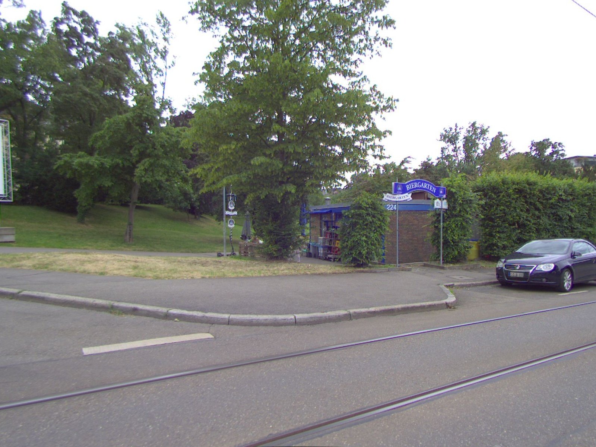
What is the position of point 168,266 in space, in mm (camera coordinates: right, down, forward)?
(-3480, 1124, 9868)

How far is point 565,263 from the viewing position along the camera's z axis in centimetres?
1004

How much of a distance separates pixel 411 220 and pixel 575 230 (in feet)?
30.4

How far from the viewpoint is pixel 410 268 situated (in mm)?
12310

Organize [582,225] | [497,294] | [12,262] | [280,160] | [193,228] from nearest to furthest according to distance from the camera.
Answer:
[497,294], [12,262], [280,160], [582,225], [193,228]

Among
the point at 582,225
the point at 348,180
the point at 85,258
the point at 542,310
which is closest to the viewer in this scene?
the point at 542,310

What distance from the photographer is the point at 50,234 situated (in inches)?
794

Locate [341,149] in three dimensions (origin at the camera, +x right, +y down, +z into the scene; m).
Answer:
(1.41, -2.30, 11.93)

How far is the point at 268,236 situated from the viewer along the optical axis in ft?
41.8

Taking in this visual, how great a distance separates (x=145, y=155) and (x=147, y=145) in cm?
76

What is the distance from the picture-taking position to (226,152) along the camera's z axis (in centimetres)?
1275

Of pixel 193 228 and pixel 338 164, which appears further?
pixel 193 228

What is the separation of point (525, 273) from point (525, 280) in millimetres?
208

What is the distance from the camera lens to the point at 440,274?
11.4 m

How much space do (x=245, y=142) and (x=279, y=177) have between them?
1681mm

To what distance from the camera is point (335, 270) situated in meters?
10.6

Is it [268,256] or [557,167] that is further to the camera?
[557,167]

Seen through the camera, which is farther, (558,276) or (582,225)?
(582,225)

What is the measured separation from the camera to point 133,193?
71.4ft

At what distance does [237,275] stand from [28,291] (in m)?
4.20

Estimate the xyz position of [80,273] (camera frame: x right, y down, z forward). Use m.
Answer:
(-4.92, 1.10, 8.32)

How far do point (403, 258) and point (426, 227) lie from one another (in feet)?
6.08

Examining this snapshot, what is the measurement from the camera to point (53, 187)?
2626cm
